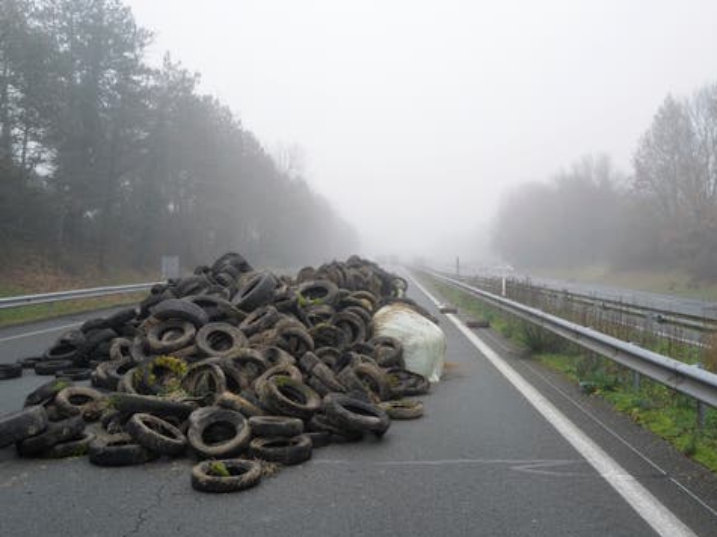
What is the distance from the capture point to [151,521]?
406 cm

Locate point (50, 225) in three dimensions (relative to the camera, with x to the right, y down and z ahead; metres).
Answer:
(-15.77, -2.22, 34.90)

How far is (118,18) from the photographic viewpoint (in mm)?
35360

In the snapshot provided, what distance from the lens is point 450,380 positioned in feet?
29.4

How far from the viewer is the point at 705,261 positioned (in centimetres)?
3965

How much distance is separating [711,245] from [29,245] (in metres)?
38.0

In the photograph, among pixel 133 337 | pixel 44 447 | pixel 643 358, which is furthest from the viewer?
pixel 133 337

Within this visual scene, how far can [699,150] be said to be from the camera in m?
51.5

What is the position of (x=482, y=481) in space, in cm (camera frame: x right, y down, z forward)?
(87, 150, 470)

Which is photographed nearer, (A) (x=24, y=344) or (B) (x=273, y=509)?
(B) (x=273, y=509)

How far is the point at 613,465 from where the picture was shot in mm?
5038

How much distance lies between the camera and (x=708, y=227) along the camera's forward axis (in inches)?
1573

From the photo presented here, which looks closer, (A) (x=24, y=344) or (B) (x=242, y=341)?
(B) (x=242, y=341)

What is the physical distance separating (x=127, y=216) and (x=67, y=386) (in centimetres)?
3876

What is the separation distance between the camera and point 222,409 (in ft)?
19.5

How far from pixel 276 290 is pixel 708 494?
754 cm

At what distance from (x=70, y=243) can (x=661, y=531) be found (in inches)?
1527

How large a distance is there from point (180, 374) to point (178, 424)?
124cm

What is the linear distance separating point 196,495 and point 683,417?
4.60 m

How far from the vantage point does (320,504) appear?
171 inches

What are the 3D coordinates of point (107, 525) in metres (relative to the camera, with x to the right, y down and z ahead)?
(-1.46, 1.50, 4.01)

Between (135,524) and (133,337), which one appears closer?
(135,524)

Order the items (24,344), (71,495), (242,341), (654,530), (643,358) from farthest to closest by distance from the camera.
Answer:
(24,344), (242,341), (643,358), (71,495), (654,530)
